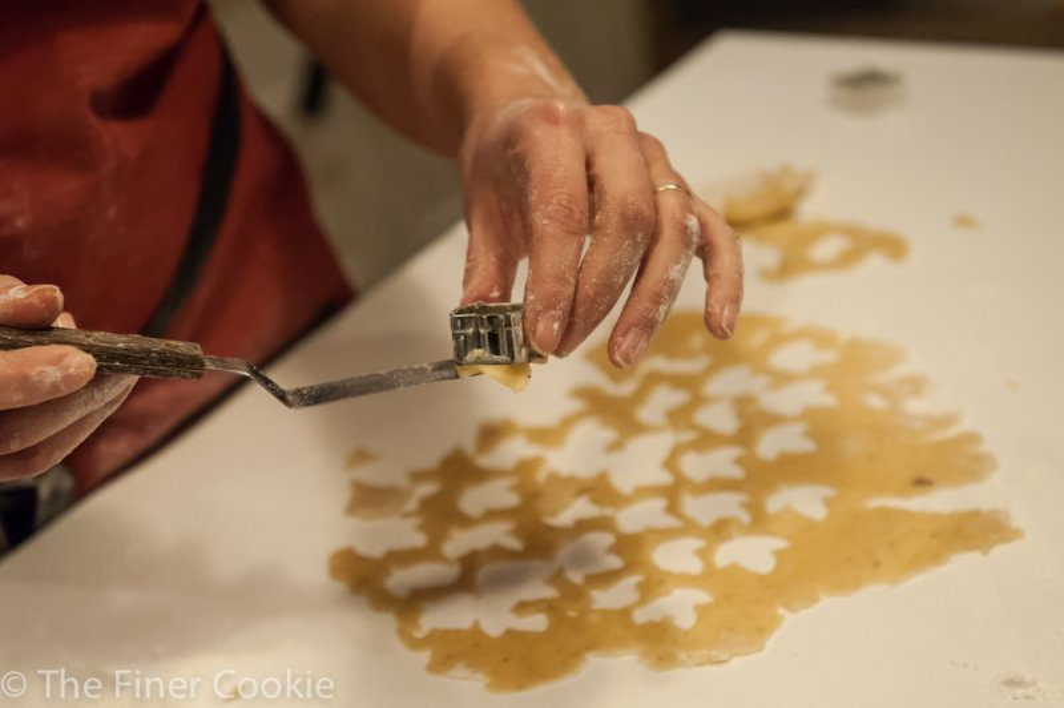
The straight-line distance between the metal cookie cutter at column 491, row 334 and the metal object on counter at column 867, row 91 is 44.5 cm.
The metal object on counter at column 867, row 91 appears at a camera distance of 103.2 cm.
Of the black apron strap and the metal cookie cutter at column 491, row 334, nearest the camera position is the metal cookie cutter.
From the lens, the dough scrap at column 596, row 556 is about 73.6 cm away.
